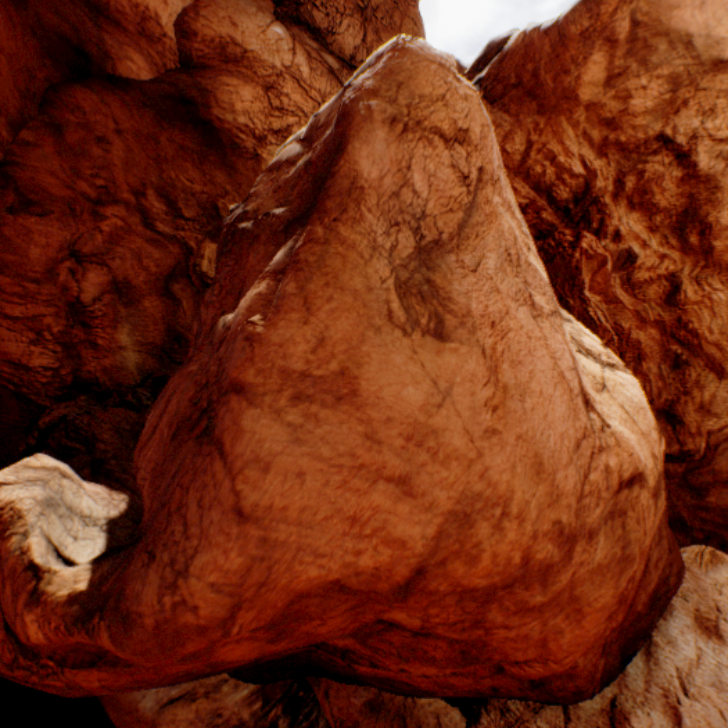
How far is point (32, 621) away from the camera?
14.6ft

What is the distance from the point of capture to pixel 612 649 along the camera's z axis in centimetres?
734

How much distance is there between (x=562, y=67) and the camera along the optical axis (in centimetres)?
1563

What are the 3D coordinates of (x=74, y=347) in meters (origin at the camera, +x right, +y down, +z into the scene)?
(-8.15, -0.50, 12.26)

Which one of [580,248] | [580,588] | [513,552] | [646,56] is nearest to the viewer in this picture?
[513,552]

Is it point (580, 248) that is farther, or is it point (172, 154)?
point (580, 248)

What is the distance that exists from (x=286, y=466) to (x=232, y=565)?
84 cm

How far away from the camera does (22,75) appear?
11.2m

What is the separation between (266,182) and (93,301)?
27.3ft

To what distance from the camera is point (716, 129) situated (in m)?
13.1

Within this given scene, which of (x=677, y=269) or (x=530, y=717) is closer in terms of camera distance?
(x=530, y=717)

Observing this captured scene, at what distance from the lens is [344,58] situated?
61.0 ft

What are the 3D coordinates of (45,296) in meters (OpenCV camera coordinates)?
(-8.76, -1.89, 11.87)

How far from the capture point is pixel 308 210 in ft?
17.2

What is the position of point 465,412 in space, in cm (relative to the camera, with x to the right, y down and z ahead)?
(104, 48, 465)

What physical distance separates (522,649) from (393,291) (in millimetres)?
4629

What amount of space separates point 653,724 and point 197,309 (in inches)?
540

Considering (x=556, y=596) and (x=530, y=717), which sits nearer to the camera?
(x=556, y=596)

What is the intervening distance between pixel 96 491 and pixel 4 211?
32.4ft

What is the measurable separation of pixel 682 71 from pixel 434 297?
15.0m

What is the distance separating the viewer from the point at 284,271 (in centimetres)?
465

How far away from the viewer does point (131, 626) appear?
367 cm

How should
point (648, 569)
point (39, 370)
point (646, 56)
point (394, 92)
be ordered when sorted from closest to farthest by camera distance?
point (394, 92) < point (648, 569) < point (39, 370) < point (646, 56)
